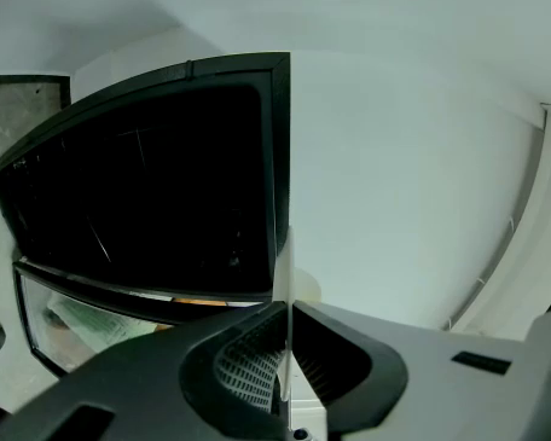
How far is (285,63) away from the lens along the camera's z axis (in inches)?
5.95

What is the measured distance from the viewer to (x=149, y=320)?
279mm

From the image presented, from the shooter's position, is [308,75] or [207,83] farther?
[308,75]

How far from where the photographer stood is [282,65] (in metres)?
0.152

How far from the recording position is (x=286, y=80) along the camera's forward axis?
160 mm

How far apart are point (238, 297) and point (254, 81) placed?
32.6 centimetres

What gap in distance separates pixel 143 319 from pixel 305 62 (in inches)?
32.17

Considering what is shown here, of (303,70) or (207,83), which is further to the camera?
(303,70)

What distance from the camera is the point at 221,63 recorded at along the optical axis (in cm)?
15.0

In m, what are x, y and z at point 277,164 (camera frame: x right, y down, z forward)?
(0.002, -0.065, 0.206)

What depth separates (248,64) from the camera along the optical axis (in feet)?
0.497

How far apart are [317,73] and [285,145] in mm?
530

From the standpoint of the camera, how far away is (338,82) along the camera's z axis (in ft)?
1.687

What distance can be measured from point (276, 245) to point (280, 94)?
0.632 feet

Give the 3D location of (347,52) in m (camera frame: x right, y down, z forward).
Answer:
(0.241, -0.576, 0.455)

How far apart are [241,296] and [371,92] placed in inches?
29.82

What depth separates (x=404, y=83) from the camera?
0.493 metres

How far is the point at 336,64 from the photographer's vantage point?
0.481 meters

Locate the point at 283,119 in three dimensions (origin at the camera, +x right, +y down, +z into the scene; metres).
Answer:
(0.008, -0.110, 0.180)

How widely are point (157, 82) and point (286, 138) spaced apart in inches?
6.54
